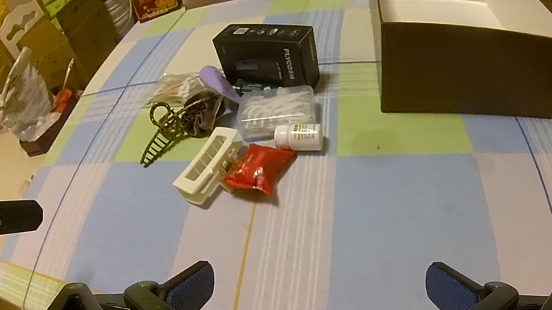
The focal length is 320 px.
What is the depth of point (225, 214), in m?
0.305
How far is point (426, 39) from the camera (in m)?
0.276
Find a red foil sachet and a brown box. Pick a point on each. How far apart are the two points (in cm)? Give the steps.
Red foil sachet: pixel (258, 168), depth ≈ 29.9 cm
Brown box: pixel (477, 77), depth ≈ 30.4 cm
Offset across the image ≈ 24.8 cm
Depth offset = 30.4 − 29.9 = 0.5 cm
Total distance = √(offset across the image² + depth offset²) = √(24.8² + 0.5²) = 24.8 cm
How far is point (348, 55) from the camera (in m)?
0.435
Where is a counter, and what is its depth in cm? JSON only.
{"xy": [408, 215], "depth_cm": 28.4}
